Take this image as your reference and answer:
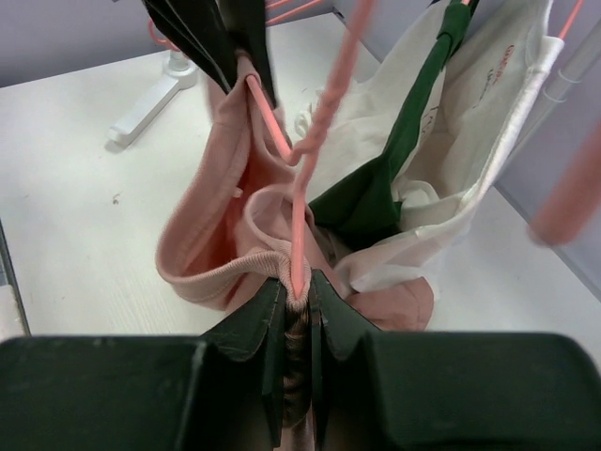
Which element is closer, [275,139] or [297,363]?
[297,363]

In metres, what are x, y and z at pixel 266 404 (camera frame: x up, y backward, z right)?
(-0.037, -0.075, -0.006)

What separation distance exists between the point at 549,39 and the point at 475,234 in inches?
13.90

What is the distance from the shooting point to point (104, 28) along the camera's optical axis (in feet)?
2.07

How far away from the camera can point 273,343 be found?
0.09 metres

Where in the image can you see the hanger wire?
(299, 216)

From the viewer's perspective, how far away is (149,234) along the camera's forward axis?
503 mm

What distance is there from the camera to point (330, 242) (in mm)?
499

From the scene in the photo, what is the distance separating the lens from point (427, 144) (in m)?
0.54

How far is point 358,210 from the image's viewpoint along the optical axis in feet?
1.14

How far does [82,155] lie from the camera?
1.801 ft

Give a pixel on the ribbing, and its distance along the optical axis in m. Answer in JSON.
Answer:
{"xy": [236, 268], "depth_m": 0.153}

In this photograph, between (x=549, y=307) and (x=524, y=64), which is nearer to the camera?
(x=524, y=64)

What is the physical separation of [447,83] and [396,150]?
0.35 m

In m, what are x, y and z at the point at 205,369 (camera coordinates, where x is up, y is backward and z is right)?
(-0.016, -0.040, -0.010)

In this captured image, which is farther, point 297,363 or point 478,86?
point 478,86

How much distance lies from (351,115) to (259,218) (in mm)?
443

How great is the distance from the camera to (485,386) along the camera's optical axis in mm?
31

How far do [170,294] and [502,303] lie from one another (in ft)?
1.50
